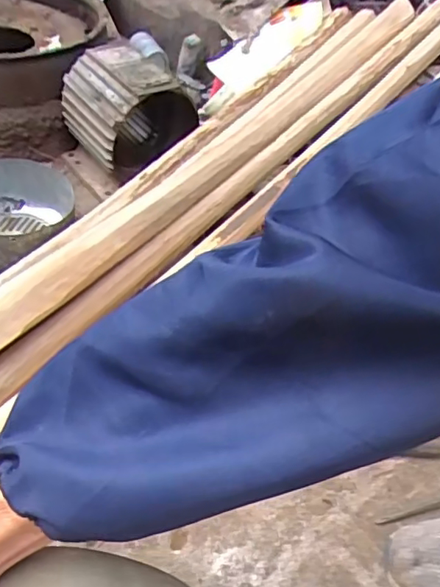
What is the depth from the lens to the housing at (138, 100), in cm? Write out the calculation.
Edge pixels: (80, 56), (165, 152)
Actual span across the view ≈ 19.5 cm
Span in the image = √((165 - 80)² + (152 - 56)²) = 128 px
Focal length ≈ 540 px
Distance from the camera = focal length · actual span / span in the image = 540 · 19.5 / 128 = 82.3 cm
